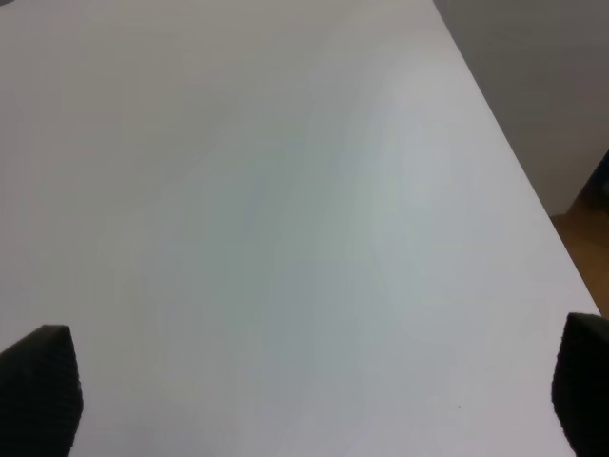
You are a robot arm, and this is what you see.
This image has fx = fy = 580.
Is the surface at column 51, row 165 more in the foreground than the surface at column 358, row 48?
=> Yes
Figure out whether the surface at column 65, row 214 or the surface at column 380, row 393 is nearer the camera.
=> Should be the surface at column 380, row 393.
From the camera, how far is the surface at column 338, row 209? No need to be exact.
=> I'd say 389 mm.
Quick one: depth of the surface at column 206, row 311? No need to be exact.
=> That's 333 mm.
